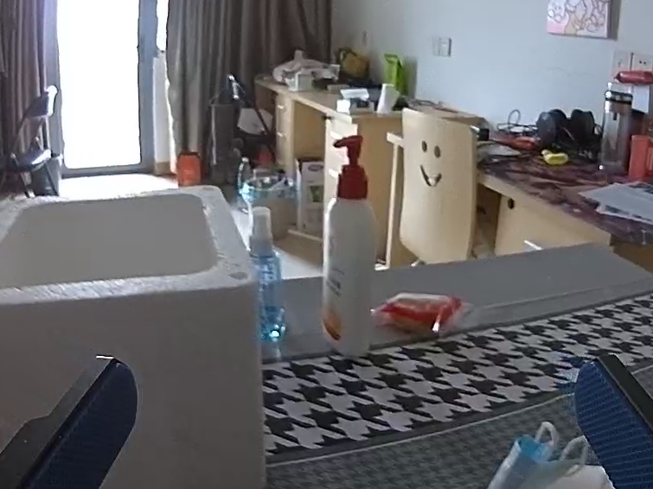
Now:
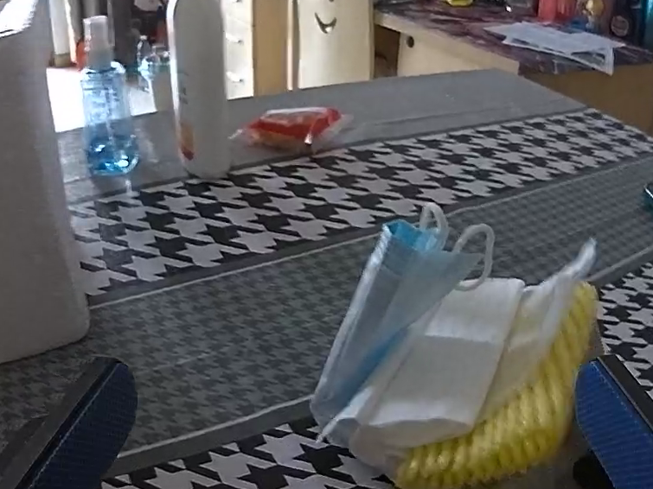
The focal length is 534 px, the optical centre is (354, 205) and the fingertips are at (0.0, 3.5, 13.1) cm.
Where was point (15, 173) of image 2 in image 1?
[235, 374]
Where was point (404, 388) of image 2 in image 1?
out of view
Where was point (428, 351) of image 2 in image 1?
out of view
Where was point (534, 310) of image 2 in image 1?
out of view
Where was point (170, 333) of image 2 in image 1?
out of view
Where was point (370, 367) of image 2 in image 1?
out of view
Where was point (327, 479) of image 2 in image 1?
out of view
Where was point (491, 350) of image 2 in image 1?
out of view
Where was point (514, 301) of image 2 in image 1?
[598, 486]
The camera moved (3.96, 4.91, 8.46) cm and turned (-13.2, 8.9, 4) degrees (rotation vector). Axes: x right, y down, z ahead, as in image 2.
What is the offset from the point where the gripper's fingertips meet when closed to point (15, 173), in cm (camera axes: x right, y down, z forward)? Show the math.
Same point in image 1: (235, 374)
Lens distortion: too large to triangulate
Depth by eye ≈ 18.8 cm
Right of the camera ≈ -14.0 cm
Down from the camera ≈ -1.3 cm
Offset = (right, down, depth) - fingertips = (-14.0, -1.3, 18.8) - (0.0, 3.5, 13.1) = (-14.0, -4.8, 5.7) cm
Between the fingers? no
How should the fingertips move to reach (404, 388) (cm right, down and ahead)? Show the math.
Same point in image 1: out of view, so can't triangulate
Depth by eye ≈ 18.2 cm
Right of the camera ≈ 1.8 cm
Down from the camera ≈ 6.5 cm
Offset = (right, down, depth) - fingertips = (1.8, 6.5, 18.2) - (0.0, 3.5, 13.1) = (1.8, 3.0, 5.1) cm
Between the fingers? no
